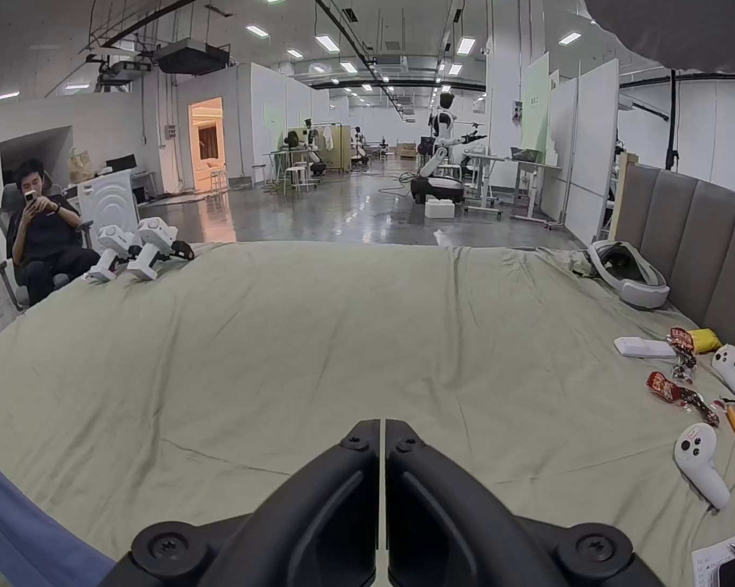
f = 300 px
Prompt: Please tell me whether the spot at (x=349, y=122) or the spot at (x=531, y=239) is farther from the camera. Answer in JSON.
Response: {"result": "spot at (x=349, y=122)"}

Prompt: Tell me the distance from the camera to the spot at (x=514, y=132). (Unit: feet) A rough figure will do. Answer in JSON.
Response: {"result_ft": 15}

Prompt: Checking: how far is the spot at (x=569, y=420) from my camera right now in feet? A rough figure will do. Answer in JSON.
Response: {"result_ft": 1}

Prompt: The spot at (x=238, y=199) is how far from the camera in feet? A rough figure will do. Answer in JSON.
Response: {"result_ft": 17}

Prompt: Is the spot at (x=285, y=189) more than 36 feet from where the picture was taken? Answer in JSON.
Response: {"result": false}

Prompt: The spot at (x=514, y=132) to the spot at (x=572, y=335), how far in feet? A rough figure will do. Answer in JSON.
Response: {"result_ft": 19}

